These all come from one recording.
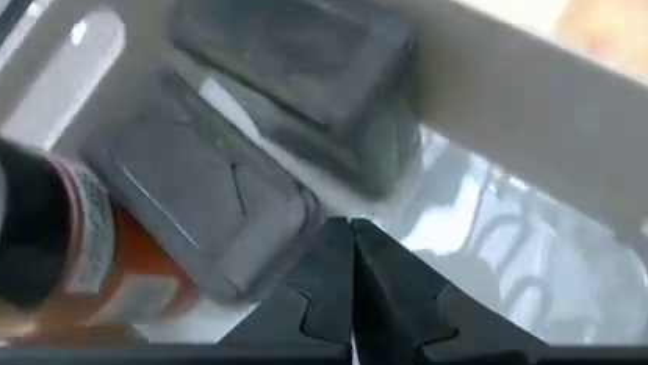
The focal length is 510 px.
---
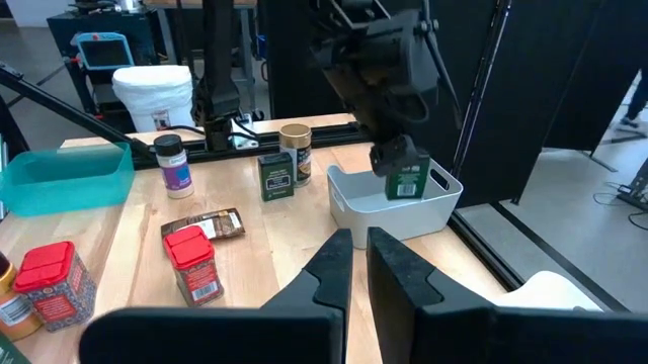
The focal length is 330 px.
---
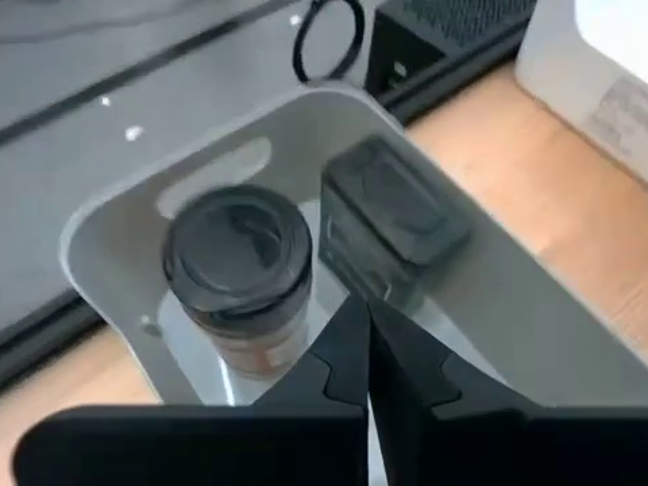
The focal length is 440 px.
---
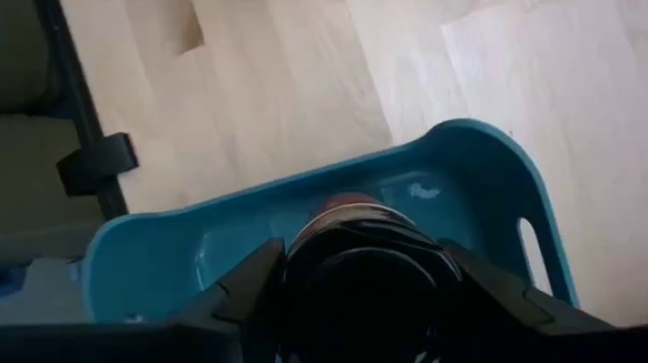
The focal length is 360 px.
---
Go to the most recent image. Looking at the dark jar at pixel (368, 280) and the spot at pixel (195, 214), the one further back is the spot at pixel (195, 214).
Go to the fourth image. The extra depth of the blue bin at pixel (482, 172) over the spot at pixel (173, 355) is 141 mm.
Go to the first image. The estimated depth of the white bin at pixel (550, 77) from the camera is 118 mm.
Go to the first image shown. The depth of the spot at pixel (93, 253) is 115 mm.
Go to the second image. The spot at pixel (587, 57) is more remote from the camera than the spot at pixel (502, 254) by 461 mm.
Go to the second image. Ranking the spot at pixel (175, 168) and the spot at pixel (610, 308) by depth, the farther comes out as the spot at pixel (610, 308).
